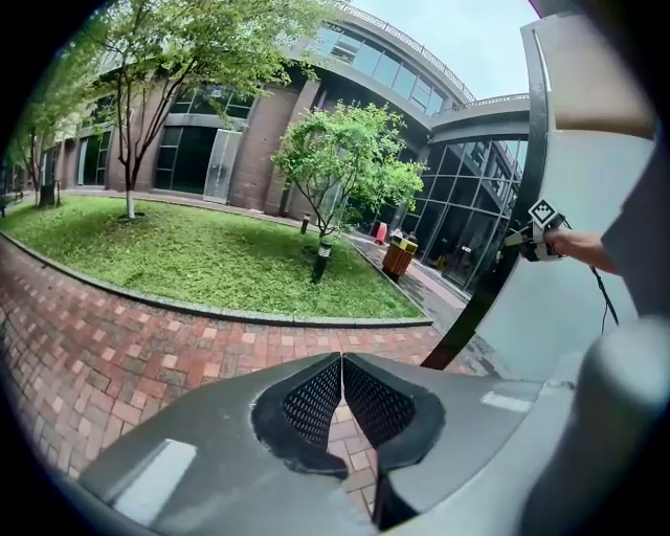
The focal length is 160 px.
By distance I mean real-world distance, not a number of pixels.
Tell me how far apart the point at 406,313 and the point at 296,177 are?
7.909ft

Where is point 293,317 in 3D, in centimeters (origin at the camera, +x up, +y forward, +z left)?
(-41.0, 126.2, 36.6)

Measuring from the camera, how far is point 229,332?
3.149 feet

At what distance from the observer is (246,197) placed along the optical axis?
479.9cm

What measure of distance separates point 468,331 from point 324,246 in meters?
1.49

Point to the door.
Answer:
(570, 294)

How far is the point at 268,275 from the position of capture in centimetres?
173.9

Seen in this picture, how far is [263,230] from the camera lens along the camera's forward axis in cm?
315.9

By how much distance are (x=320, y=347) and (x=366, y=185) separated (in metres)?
2.09

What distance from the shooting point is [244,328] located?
1.04 meters

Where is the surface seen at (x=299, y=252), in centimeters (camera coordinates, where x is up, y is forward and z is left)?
(27.9, 268.5, 65.1)

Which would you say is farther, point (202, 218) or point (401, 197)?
point (202, 218)

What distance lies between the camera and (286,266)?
2.07 m

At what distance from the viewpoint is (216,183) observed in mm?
4322

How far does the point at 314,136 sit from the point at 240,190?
410.8 cm

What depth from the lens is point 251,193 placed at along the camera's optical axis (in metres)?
4.78

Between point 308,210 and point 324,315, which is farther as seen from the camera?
point 308,210

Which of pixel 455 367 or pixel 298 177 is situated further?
pixel 298 177
